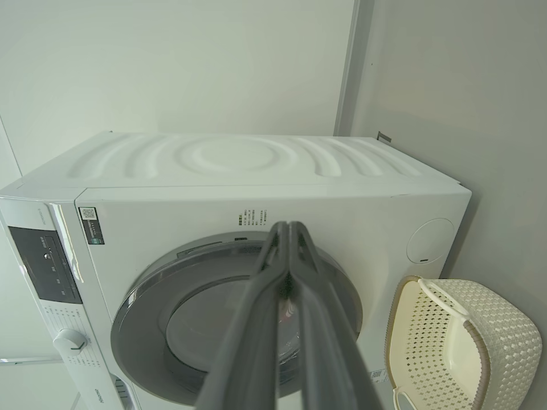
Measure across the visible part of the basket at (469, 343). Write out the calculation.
Real span ≈ 26.3 cm
Edge pixels: (386, 343), (541, 343)
Span in the image = 541 − 386 = 155 px
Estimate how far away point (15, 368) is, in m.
1.20
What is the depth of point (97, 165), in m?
0.54
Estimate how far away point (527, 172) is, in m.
0.47
